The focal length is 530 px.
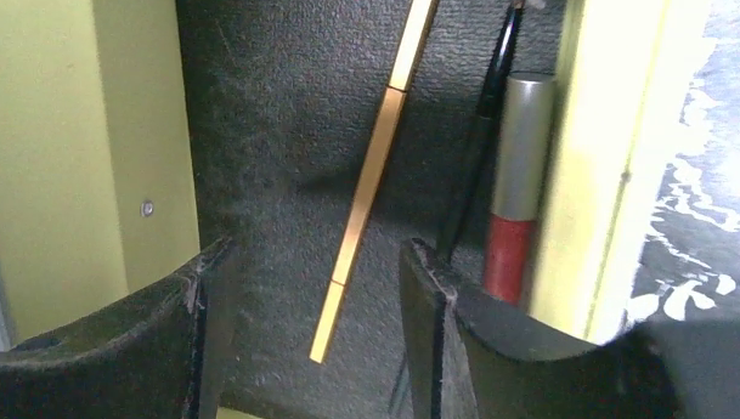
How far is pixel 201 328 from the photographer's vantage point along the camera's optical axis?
0.334 ft

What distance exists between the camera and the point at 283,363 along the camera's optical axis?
0.225 metres

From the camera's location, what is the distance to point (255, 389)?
0.237 m

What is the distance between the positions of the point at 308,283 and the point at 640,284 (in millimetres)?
116

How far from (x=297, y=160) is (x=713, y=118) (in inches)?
5.01

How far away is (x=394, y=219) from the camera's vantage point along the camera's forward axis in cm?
18.6

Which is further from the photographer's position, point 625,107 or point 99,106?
point 99,106

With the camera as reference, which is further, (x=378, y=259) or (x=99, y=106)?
(x=378, y=259)

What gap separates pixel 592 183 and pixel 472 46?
73 millimetres

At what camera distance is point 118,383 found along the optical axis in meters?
0.065

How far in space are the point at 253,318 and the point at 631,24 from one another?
178 mm

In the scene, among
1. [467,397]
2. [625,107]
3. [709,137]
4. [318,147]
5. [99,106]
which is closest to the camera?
[467,397]

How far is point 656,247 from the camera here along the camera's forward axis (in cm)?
16.8

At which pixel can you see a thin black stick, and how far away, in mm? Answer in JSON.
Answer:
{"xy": [486, 111], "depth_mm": 161}

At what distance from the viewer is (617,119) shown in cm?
9.5

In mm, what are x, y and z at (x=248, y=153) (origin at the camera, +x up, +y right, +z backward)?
(20, -44, -189)

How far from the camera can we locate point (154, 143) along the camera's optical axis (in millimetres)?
156

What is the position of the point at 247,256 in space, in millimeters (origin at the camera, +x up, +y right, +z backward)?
(-19, -49, -208)
